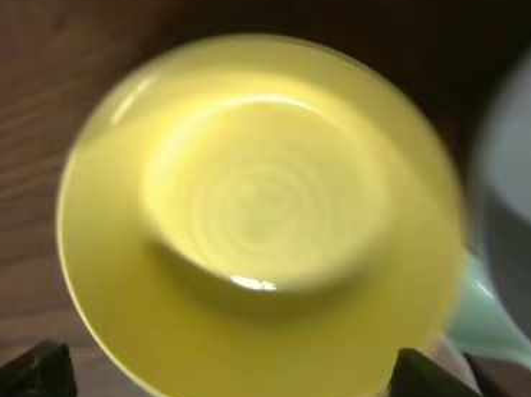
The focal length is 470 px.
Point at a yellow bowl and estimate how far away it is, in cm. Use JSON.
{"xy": [261, 223], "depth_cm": 17.8}
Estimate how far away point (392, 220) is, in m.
0.164
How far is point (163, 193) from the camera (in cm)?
17.9
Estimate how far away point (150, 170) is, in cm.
17.5
